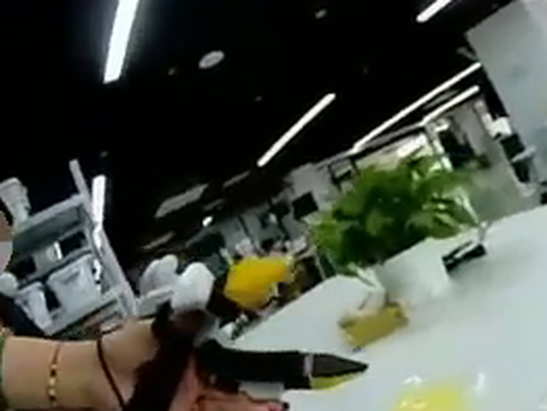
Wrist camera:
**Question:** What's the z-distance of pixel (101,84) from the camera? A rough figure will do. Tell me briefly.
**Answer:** The distance from the camera to pixel (101,84) is 131 in.

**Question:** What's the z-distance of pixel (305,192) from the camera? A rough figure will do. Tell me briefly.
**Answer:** The distance from the camera to pixel (305,192) is 209 in.

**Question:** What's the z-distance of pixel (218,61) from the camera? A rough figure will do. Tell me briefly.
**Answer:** The distance from the camera to pixel (218,61) is 153 in.

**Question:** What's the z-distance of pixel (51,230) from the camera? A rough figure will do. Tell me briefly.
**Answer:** The distance from the camera to pixel (51,230) is 102 in.

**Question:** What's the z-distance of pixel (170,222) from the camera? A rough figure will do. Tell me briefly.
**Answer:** The distance from the camera to pixel (170,222) is 223 in.

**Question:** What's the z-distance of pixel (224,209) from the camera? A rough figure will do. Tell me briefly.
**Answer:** The distance from the camera to pixel (224,209) is 220 in.

